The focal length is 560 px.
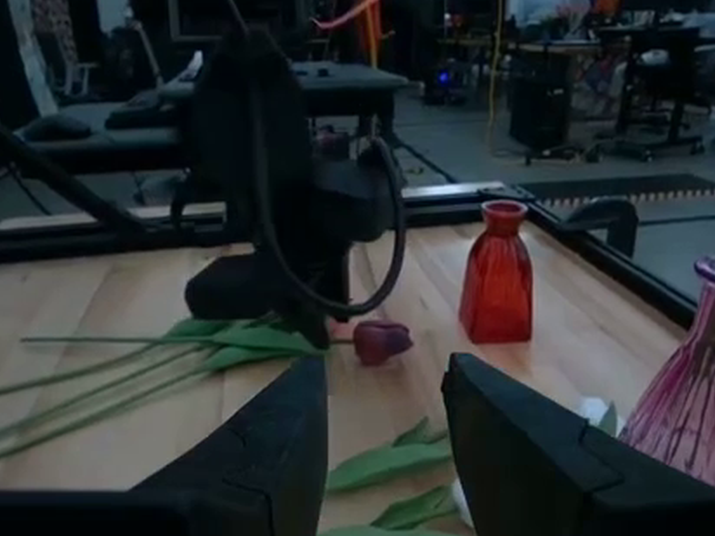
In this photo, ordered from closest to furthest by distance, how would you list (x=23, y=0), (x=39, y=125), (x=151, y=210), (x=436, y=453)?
(x=436, y=453) < (x=151, y=210) < (x=39, y=125) < (x=23, y=0)

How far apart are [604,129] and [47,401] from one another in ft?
15.125

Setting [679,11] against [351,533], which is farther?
[679,11]

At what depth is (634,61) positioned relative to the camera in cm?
401.0

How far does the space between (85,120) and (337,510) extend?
3.522 feet

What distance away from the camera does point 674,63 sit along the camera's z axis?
3929 mm

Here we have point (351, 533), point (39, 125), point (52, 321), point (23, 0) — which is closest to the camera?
point (351, 533)

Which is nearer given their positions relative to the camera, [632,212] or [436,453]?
[436,453]

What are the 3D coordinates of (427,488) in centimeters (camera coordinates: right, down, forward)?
(4.0, 12.6, 32.2)

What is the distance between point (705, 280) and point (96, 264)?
0.592m

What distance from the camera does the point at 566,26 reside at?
4.261 metres

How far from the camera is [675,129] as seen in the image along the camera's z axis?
13.190ft

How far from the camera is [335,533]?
0.954 feet

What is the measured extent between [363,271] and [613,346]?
0.256 metres

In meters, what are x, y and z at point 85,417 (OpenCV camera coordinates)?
(-0.191, 0.105, 0.385)

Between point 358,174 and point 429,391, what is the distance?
16.6 centimetres

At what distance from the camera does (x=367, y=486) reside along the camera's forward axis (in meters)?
0.324

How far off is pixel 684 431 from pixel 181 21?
13.16 inches

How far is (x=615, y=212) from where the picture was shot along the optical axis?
674 mm

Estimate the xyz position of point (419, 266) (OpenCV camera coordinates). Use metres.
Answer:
(0.067, -0.002, 0.618)

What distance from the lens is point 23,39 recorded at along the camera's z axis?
359.3cm

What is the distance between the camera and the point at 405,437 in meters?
0.350

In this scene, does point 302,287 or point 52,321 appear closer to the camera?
point 302,287
